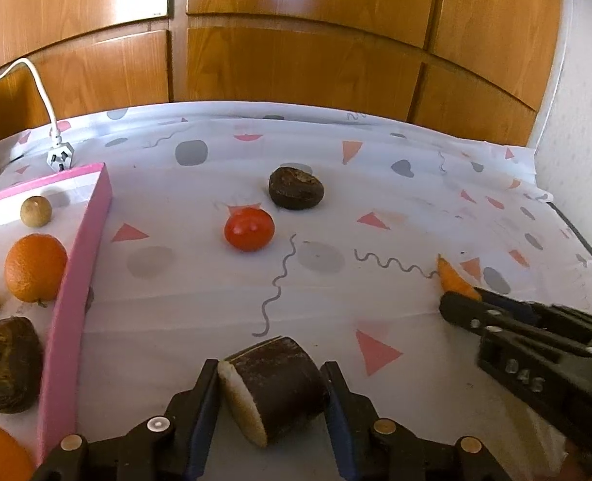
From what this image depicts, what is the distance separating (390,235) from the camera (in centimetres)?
22.9

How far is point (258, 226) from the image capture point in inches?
6.99

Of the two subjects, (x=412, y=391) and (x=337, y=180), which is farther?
(x=337, y=180)

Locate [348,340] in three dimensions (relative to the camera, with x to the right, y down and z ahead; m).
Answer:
(0.027, 0.049, 0.143)

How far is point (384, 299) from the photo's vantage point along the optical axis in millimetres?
171

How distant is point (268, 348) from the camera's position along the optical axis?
97 millimetres

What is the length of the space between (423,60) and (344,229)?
1.310 feet

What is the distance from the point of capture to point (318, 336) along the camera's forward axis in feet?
0.464

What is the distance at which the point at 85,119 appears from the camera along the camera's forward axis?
0.306m

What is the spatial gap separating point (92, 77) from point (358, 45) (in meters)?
0.387

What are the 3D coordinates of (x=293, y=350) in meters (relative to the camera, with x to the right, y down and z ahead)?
(-0.001, 0.037, 0.097)

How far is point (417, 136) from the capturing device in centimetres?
45.1

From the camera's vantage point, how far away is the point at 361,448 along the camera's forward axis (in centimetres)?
6.2

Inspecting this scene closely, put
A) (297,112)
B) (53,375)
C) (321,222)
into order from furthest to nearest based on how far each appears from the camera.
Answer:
(297,112), (321,222), (53,375)

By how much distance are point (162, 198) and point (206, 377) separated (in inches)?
6.70

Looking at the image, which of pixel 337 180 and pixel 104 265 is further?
pixel 337 180
